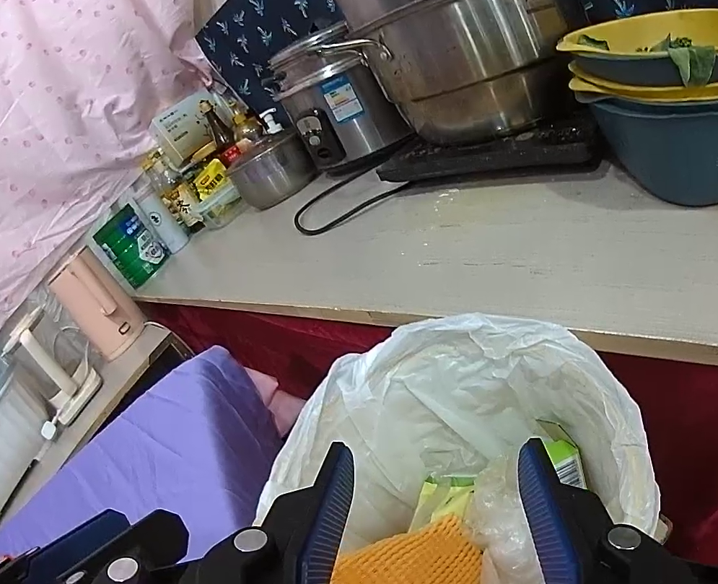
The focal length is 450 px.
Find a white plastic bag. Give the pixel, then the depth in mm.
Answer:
(578, 364), 232 mm

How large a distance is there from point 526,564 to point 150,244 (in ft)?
3.496

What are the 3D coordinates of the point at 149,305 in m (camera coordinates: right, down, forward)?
(-0.523, 0.021, 1.026)

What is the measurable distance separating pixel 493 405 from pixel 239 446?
27.5 centimetres

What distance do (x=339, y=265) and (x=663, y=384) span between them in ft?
1.148

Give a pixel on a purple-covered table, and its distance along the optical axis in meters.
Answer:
(180, 437), 0.456 meters

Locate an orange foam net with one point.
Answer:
[405,581]

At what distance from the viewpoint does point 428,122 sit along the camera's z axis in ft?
1.626

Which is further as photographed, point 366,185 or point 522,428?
point 366,185

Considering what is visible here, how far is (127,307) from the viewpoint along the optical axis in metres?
0.924

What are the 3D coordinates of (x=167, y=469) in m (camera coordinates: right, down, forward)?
(-0.213, 0.180, 0.422)

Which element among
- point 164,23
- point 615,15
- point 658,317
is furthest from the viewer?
point 164,23

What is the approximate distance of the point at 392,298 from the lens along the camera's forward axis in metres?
0.383

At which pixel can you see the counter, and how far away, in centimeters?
(578,271), 29.4 centimeters

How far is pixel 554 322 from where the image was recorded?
0.268m

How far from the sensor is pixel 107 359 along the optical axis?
0.917m

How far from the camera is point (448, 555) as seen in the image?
0.256 meters

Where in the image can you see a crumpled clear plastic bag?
(506, 535)

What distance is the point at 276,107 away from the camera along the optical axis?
119.7 cm

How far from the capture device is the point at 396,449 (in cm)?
34.2

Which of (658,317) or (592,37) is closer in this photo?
(658,317)

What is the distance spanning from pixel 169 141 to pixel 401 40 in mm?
961
